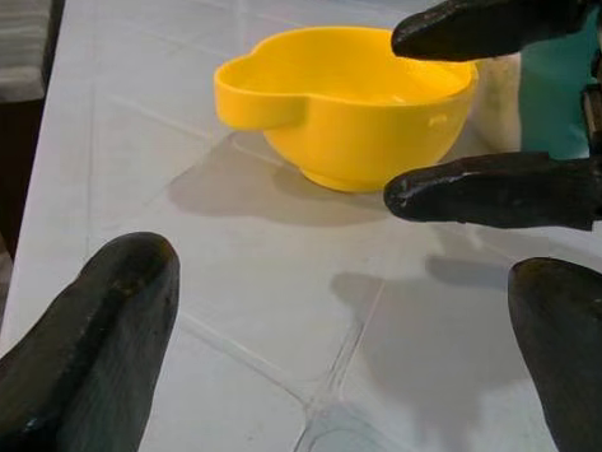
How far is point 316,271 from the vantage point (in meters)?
0.206

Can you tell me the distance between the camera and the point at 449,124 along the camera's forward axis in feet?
0.721

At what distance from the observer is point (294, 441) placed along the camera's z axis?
0.487 ft

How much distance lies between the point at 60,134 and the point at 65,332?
0.835 ft

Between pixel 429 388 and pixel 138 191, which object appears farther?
pixel 138 191

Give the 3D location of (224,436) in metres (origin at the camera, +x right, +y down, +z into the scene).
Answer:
(-0.022, 0.060, 0.148)

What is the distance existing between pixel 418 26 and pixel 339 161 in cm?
6.4

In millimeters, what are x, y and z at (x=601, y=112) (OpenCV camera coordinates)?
(90, -34, 154)

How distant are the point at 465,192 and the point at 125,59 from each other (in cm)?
30.9

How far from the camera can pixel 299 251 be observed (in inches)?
8.50

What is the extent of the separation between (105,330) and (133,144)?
9.07 inches

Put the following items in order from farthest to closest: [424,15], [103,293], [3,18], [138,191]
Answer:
[3,18]
[138,191]
[424,15]
[103,293]

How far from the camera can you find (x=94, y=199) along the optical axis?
23.8 cm

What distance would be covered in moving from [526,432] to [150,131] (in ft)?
0.778

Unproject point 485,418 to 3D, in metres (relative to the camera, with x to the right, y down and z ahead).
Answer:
(0.057, 0.060, 0.159)

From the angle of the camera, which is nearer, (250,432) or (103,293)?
(103,293)

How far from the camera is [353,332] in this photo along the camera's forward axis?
0.182m

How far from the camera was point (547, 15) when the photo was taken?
0.193 m

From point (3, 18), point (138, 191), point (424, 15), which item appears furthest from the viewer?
point (3, 18)

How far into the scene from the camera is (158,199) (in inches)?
9.47

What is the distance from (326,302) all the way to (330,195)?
7.2 cm

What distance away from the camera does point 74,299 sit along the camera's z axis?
7.3 centimetres

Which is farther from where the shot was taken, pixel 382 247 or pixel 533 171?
pixel 382 247
